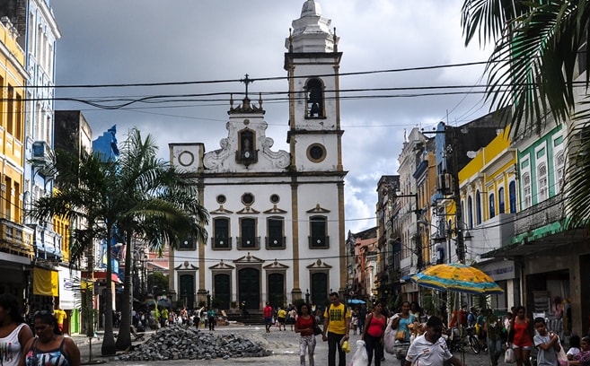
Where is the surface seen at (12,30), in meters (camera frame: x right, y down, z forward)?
(-10.17, -5.48, 30.53)

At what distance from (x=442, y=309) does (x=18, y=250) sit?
60.9ft

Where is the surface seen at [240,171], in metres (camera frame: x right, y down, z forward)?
(-4.17, -0.85, 65.57)

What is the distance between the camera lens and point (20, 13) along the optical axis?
32.6 meters

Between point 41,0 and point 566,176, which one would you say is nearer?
point 566,176

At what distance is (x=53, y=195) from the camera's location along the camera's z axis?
87.2 ft

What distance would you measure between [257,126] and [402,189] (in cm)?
1291

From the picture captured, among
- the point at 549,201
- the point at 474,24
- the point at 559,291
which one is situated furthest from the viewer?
the point at 559,291

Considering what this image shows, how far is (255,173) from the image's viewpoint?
6534 cm

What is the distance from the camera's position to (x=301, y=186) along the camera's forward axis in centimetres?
6505

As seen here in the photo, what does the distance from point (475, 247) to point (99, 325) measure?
19482mm

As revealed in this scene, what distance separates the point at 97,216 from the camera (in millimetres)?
26595

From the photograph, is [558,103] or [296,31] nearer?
[558,103]

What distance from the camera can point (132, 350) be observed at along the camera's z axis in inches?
1018

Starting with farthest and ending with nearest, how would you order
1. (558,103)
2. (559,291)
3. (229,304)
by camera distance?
(229,304), (559,291), (558,103)

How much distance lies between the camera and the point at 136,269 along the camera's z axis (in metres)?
51.7

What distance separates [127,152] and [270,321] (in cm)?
2342

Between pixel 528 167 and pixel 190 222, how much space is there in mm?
11745

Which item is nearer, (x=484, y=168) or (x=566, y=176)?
(x=566, y=176)

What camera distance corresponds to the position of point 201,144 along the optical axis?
217ft

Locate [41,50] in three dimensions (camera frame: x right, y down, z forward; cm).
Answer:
(-1054, -552, 3545)

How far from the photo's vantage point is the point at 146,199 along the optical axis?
89.1 ft

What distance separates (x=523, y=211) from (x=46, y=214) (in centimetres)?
1479
